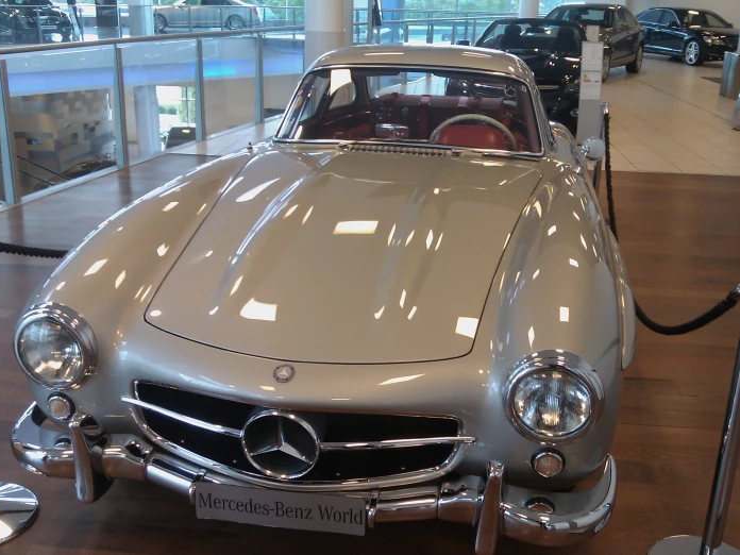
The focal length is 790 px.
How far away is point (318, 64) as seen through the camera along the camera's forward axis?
383cm

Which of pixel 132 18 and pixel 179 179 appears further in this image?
pixel 132 18

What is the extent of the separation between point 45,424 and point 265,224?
39.3 inches

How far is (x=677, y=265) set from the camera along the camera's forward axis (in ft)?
16.7

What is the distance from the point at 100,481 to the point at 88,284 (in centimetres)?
57

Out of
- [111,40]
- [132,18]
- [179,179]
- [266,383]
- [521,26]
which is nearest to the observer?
[266,383]

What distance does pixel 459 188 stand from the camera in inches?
115

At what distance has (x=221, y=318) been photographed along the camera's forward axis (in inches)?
87.4

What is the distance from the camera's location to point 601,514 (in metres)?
2.02

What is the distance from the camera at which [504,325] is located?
213 centimetres

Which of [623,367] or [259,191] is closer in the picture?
[623,367]

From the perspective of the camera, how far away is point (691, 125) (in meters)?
10.8

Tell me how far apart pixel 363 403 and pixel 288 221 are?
884 millimetres

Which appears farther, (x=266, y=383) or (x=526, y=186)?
(x=526, y=186)

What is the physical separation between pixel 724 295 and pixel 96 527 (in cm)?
363

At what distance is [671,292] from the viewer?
4.59 m

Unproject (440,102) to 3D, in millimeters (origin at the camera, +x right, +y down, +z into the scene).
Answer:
(339, -839, 3774)

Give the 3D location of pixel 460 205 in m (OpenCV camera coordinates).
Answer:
(0.32, -0.25, 2.78)

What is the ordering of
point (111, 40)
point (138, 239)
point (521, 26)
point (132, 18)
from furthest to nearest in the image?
point (132, 18) > point (521, 26) > point (111, 40) > point (138, 239)

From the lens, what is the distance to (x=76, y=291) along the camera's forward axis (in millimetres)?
2287

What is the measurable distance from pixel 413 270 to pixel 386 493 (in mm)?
690

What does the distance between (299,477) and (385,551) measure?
527mm

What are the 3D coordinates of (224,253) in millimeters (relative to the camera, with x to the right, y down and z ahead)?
(-462, -76, 2508)
